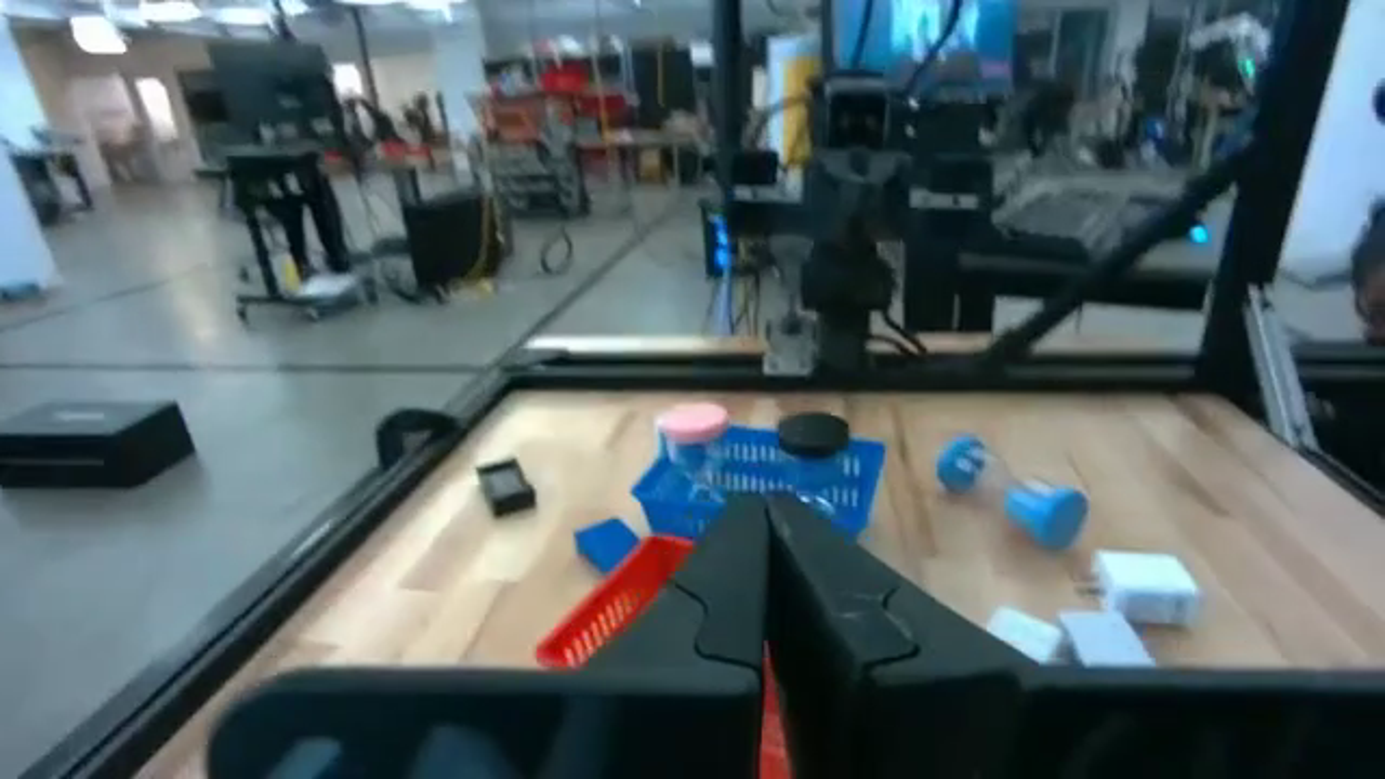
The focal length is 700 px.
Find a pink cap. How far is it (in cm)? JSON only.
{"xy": [695, 423], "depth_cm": 45.2}
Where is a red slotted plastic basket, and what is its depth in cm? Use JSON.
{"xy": [609, 609], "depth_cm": 37.3}
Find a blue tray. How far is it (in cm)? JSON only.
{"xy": [680, 511], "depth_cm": 45.0}
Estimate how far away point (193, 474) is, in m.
2.445
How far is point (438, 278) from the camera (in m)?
4.409
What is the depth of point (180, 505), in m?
2.263
